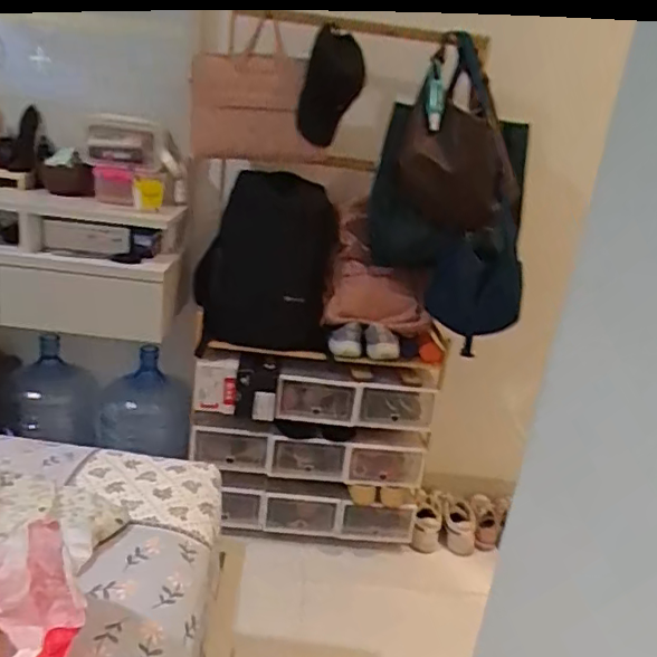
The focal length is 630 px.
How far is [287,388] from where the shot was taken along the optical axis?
5.167 ft

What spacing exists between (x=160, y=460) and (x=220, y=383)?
0.503 m

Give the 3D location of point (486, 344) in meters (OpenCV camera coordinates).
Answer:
(0.394, 0.040, 1.578)

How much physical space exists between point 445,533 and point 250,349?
0.762 m

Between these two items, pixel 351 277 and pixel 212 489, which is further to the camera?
pixel 351 277

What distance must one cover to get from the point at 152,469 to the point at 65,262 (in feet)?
2.081

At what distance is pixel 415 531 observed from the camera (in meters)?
1.747

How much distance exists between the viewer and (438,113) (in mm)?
1421

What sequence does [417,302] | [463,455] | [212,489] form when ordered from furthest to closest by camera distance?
[463,455], [417,302], [212,489]

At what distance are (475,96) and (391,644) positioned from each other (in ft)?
4.653

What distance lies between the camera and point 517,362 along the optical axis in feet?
5.496

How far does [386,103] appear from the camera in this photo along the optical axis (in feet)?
4.950

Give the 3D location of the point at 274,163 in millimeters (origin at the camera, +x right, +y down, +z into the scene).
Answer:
(-123, -374, 1438)

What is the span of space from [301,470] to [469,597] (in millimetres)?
578

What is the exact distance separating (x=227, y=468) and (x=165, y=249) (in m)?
0.591

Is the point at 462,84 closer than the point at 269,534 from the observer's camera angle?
Yes

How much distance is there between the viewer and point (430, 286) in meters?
1.621

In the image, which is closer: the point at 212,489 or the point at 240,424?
the point at 212,489

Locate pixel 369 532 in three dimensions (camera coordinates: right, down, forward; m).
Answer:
(0.111, 0.556, 1.725)

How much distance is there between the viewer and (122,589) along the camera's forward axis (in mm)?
797

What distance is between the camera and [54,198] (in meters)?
1.453

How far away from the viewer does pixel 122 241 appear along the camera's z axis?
4.935ft

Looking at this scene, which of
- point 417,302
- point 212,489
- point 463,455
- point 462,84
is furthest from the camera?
point 463,455
